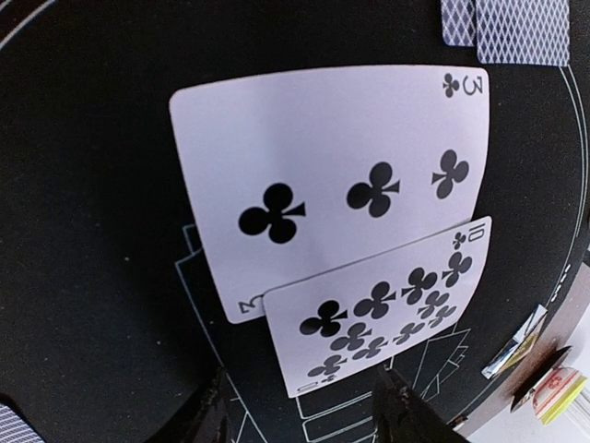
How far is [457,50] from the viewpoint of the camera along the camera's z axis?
68 millimetres

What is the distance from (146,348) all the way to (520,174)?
14.3 centimetres

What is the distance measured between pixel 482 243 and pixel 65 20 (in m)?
0.14

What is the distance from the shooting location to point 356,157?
71 mm

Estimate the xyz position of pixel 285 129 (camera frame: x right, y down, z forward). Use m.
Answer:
(-0.003, -0.018, 0.063)

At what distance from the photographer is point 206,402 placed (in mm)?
72

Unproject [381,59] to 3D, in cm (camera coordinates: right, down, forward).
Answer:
(1.8, -3.6, 6.3)

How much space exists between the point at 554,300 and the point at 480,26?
0.827 feet

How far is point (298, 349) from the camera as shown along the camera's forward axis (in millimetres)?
96

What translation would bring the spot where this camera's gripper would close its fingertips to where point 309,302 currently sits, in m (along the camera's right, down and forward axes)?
(0.001, -0.031, -0.005)

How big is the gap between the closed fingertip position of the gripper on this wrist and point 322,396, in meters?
0.04

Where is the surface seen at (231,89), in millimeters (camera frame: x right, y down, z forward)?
(-13, -25, 56)

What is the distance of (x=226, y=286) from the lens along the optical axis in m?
0.07

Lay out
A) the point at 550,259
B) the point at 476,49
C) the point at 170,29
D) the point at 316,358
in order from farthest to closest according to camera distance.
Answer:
the point at 550,259
the point at 316,358
the point at 476,49
the point at 170,29

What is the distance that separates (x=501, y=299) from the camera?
0.14 metres

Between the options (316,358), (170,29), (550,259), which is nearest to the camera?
(170,29)

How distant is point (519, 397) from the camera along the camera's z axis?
36.1 centimetres

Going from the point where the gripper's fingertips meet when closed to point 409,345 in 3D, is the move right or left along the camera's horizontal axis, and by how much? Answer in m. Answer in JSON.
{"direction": "right", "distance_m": 0.047}

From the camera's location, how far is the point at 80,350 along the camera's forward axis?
0.229ft

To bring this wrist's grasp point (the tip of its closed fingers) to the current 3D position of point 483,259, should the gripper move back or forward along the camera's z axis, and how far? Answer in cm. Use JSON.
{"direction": "forward", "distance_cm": 2.2}

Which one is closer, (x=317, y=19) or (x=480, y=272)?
(x=317, y=19)

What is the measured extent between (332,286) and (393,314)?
0.03 meters

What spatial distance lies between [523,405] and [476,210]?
25.13 inches

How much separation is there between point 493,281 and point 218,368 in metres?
0.13

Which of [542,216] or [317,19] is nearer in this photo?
[317,19]

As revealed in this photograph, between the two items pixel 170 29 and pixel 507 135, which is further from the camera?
pixel 507 135

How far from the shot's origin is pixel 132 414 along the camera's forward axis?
89 mm
